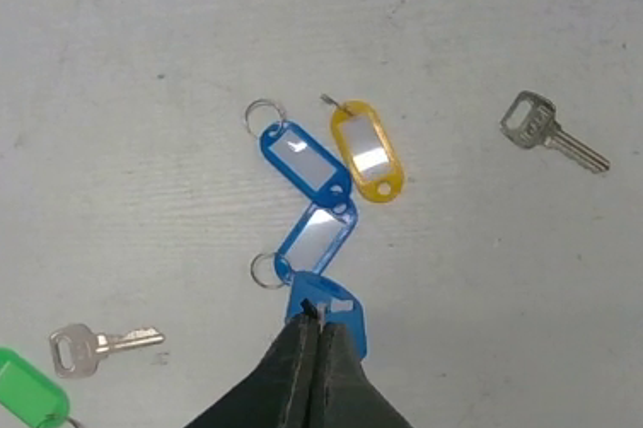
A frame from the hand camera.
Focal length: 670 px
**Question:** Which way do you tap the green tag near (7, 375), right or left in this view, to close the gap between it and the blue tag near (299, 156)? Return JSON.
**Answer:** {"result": "right"}

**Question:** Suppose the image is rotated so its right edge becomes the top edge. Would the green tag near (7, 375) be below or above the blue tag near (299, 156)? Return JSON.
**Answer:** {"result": "below"}

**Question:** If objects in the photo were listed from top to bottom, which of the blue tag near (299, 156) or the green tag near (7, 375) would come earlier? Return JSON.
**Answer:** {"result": "the blue tag"}

